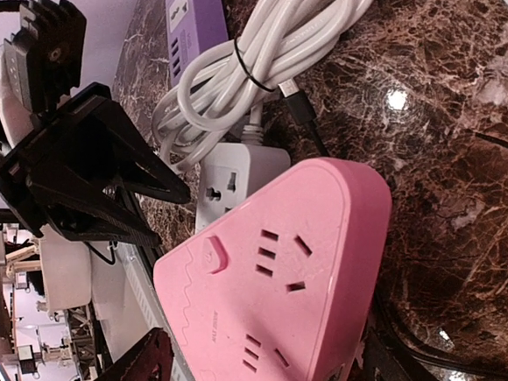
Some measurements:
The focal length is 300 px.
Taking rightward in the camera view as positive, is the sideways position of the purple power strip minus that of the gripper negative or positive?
Negative
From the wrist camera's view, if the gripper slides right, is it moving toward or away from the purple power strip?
Away from
